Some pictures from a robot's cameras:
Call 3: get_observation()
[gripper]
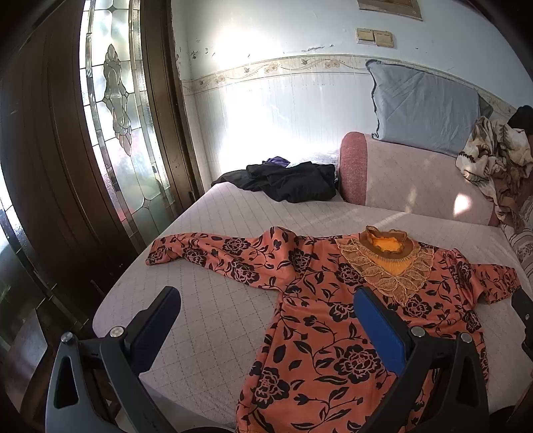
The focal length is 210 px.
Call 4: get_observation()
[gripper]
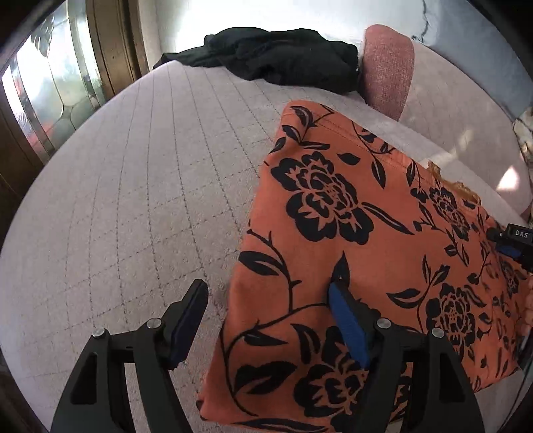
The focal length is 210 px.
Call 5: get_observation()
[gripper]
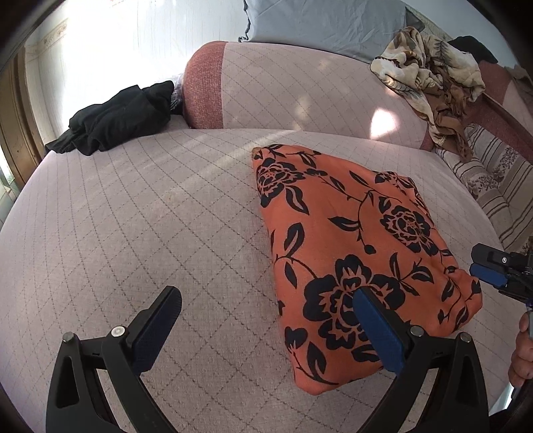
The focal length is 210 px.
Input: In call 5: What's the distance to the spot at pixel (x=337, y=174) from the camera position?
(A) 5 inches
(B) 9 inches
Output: B
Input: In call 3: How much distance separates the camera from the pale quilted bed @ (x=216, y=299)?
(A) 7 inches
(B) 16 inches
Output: B
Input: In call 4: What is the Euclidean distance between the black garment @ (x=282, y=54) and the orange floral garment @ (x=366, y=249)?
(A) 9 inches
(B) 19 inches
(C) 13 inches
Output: C
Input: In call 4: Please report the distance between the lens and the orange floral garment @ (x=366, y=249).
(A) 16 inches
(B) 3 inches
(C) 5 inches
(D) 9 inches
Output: C
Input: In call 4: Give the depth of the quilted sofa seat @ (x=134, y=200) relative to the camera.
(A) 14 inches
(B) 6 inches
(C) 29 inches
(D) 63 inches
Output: B
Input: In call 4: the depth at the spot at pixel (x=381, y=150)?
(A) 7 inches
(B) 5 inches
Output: A
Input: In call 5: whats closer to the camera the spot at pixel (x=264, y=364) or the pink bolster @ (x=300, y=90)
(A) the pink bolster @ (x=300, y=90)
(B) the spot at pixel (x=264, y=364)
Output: B
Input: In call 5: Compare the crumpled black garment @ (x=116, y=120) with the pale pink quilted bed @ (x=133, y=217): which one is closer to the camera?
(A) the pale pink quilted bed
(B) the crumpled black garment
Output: A
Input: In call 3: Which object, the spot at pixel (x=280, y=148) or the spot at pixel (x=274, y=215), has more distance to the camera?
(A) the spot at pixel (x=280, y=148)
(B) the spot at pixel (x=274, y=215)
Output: A
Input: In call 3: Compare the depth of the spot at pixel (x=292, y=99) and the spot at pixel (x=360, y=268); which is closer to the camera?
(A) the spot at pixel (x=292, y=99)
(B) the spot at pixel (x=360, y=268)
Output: B
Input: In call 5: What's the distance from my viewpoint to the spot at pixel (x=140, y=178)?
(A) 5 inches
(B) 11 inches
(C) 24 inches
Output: B
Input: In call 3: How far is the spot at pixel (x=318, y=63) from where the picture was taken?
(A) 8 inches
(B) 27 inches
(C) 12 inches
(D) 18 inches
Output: B
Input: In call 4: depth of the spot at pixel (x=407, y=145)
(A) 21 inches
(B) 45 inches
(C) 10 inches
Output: C
